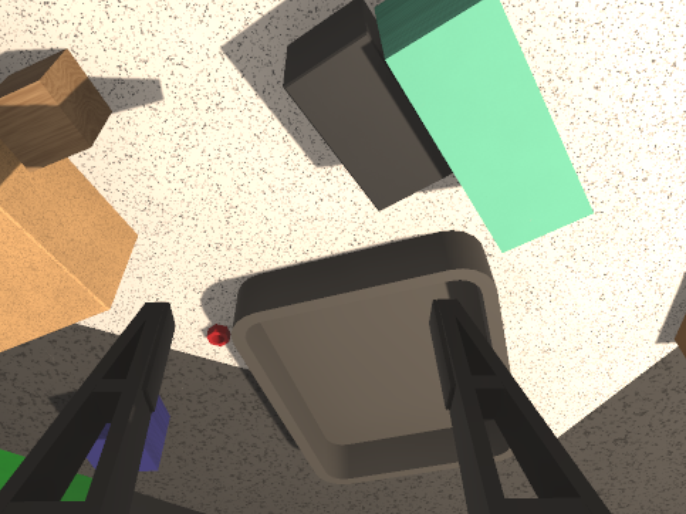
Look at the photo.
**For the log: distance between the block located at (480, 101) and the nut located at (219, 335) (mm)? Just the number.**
232

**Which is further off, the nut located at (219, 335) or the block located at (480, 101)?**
nut

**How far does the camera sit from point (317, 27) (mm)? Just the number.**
236

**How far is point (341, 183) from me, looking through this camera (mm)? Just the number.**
294

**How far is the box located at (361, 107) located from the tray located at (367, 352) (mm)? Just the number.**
200

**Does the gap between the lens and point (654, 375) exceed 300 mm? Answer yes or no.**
yes

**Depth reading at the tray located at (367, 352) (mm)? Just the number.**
380

